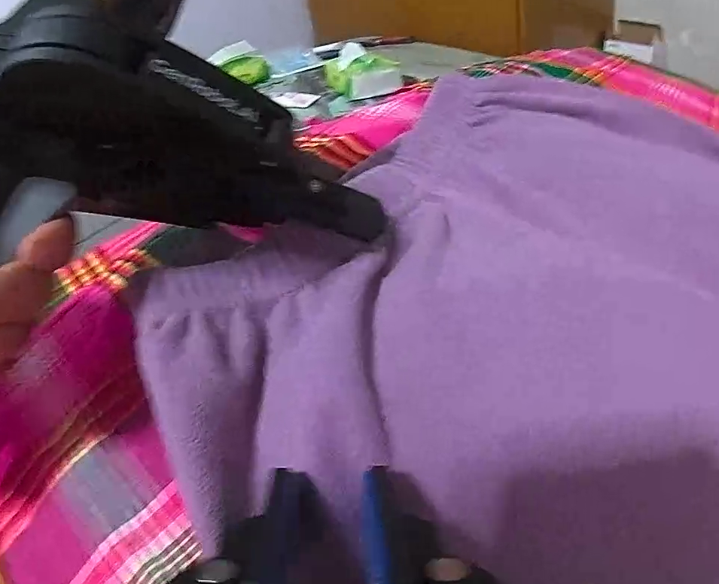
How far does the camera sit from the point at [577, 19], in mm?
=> The point at [577, 19] is at a depth of 1002 millimetres.
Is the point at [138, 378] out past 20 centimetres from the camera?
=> No.
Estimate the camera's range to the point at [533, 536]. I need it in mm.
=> The range from the camera to the point at [533, 536] is 106 millimetres.
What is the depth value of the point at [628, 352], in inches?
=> The point at [628, 352] appears at a camera distance of 5.5 inches.
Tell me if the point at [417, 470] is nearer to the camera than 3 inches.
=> No.
